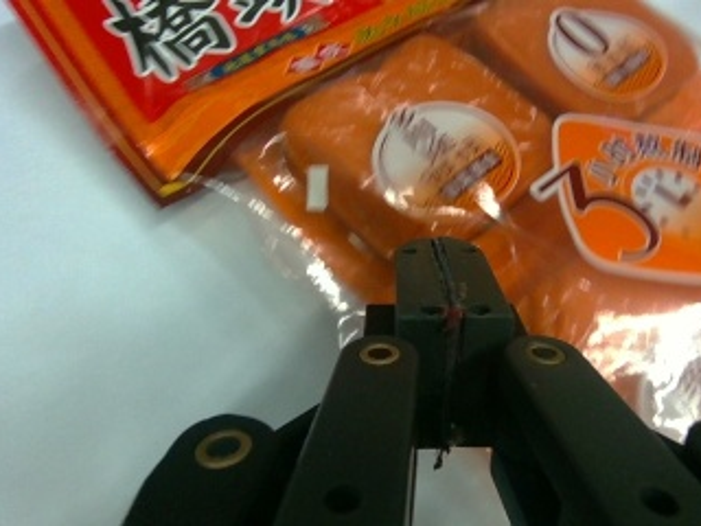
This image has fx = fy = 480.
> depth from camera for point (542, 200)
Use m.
0.095m
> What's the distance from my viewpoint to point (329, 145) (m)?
0.102m
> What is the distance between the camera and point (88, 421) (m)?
0.109m
